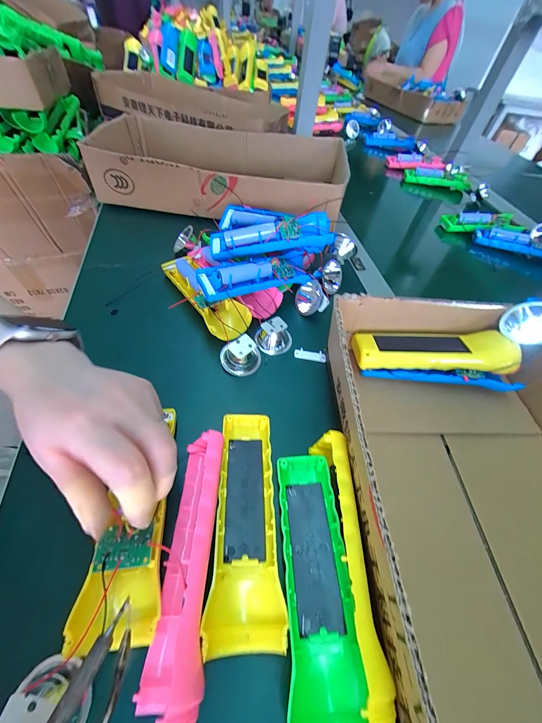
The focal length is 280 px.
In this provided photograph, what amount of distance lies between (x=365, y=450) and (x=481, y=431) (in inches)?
6.68

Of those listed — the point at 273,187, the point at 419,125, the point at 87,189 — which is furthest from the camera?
the point at 419,125

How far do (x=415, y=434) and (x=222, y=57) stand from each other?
1.091 metres

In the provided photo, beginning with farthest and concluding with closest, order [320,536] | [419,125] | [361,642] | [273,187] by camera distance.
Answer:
[419,125] → [273,187] → [320,536] → [361,642]

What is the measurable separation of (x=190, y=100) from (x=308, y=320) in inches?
24.87

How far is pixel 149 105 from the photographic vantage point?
57.9cm

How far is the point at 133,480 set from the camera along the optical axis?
0.498 ft

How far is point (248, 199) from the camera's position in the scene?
1.534 feet

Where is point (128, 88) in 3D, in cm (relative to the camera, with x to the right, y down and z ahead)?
(-30.4, -58.4, 59.6)

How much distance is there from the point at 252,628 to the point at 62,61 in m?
0.996

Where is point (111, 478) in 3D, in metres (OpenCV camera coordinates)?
(-0.086, 0.063, 0.151)

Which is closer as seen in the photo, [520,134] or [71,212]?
[71,212]

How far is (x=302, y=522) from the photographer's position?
0.713ft

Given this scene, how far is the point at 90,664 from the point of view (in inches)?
5.01

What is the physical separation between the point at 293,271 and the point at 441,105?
42.63 inches

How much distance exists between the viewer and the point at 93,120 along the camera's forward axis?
0.657m

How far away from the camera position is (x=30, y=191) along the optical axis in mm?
567

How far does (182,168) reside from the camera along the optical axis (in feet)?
1.340

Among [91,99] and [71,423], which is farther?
[91,99]

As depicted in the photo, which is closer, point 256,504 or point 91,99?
point 256,504

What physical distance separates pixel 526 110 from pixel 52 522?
2120 millimetres

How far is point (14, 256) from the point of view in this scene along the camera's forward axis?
2.230ft

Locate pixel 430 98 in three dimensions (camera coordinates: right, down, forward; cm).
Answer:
(52.5, -86.6, 91.8)
